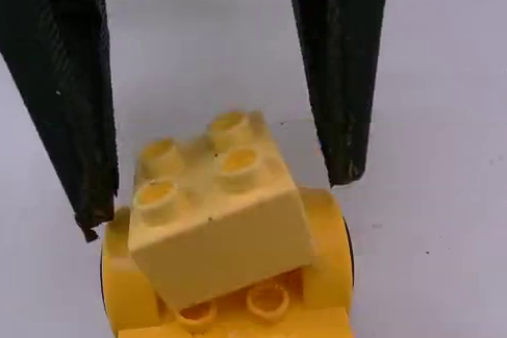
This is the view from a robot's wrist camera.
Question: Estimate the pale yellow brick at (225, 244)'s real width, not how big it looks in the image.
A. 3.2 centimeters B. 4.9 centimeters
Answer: A

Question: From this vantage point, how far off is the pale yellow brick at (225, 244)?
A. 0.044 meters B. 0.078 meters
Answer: B

